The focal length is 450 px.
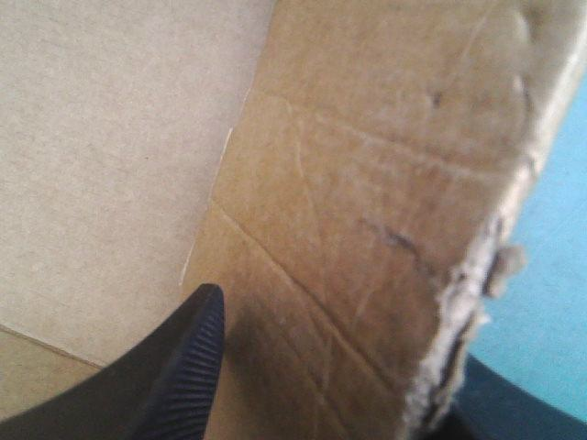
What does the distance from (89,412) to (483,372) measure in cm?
6.4

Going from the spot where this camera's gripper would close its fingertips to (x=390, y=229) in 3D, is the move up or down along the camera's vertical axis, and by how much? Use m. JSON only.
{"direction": "up", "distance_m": 0.027}

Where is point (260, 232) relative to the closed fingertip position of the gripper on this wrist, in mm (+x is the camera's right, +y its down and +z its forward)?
(-10, -23, 2)

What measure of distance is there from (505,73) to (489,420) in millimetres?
51

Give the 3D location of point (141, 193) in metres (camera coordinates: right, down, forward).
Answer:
(-0.060, -0.002, 0.181)

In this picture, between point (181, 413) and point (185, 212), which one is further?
point (185, 212)

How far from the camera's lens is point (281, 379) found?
101mm

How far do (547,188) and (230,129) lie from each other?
0.384 ft

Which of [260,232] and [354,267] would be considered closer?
[354,267]

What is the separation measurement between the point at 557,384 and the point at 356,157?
0.142 metres

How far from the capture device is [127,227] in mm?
183

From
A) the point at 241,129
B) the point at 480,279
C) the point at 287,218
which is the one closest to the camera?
the point at 480,279

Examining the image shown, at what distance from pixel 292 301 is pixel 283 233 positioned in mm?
18

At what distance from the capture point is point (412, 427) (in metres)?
0.073

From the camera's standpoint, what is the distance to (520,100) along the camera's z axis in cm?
6.7

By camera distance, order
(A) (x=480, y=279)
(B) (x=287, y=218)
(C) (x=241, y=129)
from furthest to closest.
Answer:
(C) (x=241, y=129), (B) (x=287, y=218), (A) (x=480, y=279)

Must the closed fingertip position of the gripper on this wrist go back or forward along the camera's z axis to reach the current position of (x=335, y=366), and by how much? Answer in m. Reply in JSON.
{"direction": "back", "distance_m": 0.035}

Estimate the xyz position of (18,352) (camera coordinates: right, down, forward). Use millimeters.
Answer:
(-118, 66, 197)

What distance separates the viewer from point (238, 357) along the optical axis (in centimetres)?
12.1

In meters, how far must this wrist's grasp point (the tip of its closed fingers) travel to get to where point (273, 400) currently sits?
0.024

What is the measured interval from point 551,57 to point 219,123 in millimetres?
126

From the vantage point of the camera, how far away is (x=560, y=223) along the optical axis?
0.165m

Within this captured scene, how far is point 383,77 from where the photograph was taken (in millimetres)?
92

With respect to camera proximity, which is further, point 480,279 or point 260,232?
point 260,232

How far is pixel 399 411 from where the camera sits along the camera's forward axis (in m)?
0.073

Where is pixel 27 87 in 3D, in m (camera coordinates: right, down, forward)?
(-0.105, -0.044, 0.182)

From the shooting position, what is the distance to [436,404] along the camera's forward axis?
7.2cm
